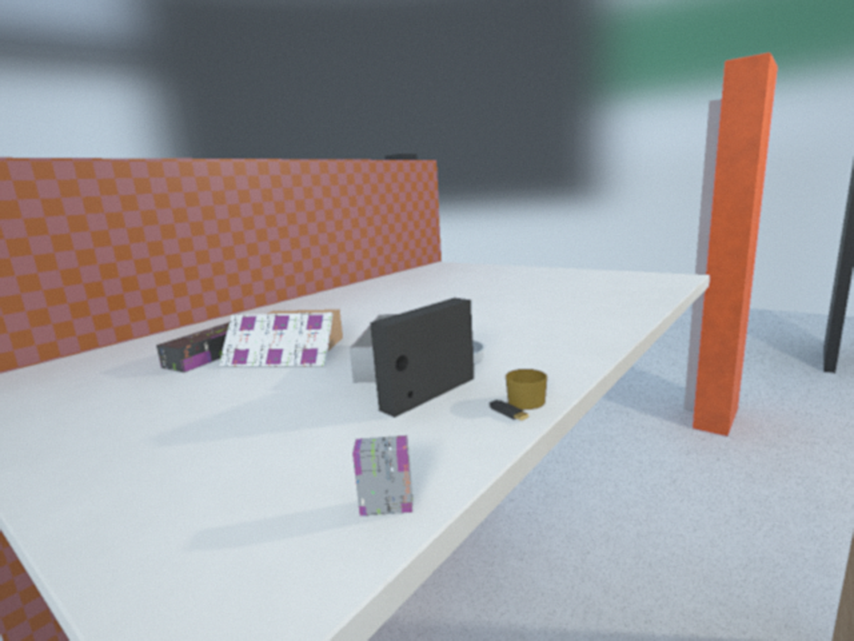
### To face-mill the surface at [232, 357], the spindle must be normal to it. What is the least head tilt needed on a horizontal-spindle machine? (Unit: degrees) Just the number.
40

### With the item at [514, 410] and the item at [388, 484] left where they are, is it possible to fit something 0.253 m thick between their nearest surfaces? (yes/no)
no

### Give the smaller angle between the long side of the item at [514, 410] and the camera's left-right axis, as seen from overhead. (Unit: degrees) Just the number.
55

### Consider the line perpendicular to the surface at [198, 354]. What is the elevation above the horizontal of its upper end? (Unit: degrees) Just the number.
0

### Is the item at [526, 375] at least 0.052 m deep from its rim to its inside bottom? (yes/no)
no

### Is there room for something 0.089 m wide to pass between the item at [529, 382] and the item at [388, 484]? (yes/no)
yes

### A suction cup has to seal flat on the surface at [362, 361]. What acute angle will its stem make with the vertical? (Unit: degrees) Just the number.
90

